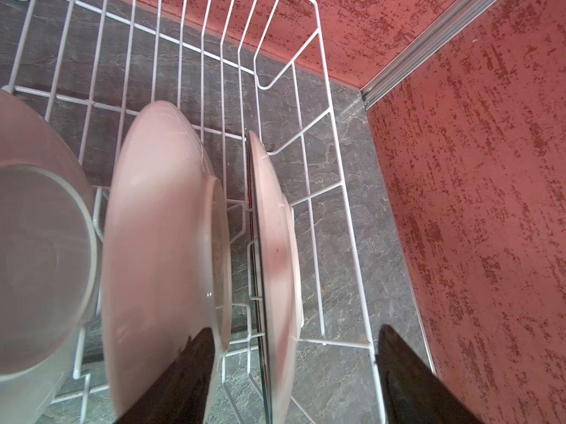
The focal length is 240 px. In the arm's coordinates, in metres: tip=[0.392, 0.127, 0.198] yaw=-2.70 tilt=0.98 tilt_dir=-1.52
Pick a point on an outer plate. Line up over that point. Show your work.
Outer plate: at (20, 257)
Spot straight below the gripper: (285, 341)
Gap right in the image ≈ -0.117 m
Gap up in the image ≈ 0.034 m
Image right, in the arm's axes = (cos(yaw), sin(yaw)) = (cos(-2.70), sin(-2.70)) = (-0.904, -0.427)
Image up, in the arm's axes = (-sin(yaw), cos(yaw)) = (0.427, -0.904)
Move = gap right · image right + gap up · image up = -0.117 · (-0.904, -0.427) + 0.034 · (0.427, -0.904) = (0.120, 0.019) m
Target = tip + move = (0.392, 0.127) + (0.120, 0.019) = (0.512, 0.146) m
Distance to move = √(0.120² + 0.019²) = 0.121 m
Lined up already (within 0.02 m)? 0.121 ≥ 0.02, so no
